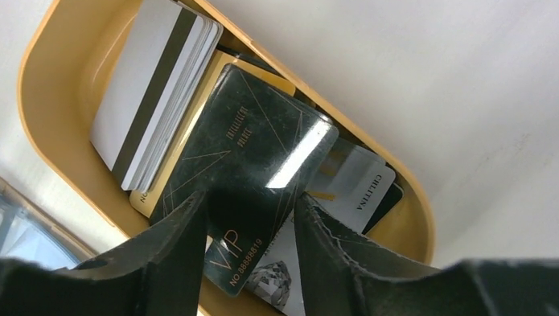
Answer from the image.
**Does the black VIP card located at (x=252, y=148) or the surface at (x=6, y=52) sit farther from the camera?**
surface at (x=6, y=52)

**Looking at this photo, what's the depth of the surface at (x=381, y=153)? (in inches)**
5.0

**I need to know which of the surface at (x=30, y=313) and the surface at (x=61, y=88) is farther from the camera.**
surface at (x=61, y=88)

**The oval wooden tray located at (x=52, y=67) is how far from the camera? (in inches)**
6.3

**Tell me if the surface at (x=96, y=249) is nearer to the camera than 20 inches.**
yes

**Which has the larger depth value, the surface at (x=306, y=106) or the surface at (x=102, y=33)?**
surface at (x=102, y=33)

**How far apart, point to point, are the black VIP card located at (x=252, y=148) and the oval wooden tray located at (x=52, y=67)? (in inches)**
4.2

